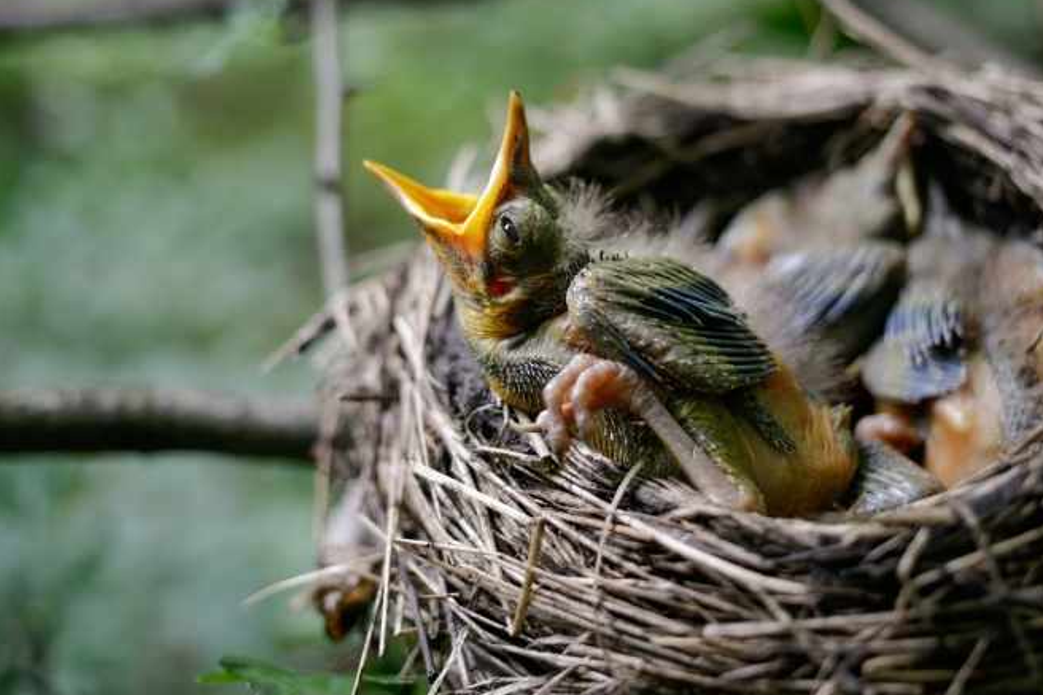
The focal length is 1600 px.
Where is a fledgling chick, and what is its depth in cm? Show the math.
Location: (624, 342)
Endpoints: (371, 166), (838, 500)
Size in the image = sqrt((838 - 371)^2 + (500 - 166)^2) = 574 px
Actual size: about 10.7 cm
Distance from the camera = focal length * actual size / size in the image = 1600 * 10.7 / 574 = 29.8 cm
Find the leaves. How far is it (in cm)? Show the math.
Location: (293, 681)
Endpoints: (201, 676), (409, 684)
Size in the image = sqrt((409 - 201)^2 + (684 - 676)^2) = 208 px
Actual size: about 3.6 cm
Distance from the camera = focal length * actual size / size in the image = 1600 * 3.6 / 208 = 27.7 cm
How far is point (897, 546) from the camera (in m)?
0.255
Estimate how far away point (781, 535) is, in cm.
26.1
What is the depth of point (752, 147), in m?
0.414
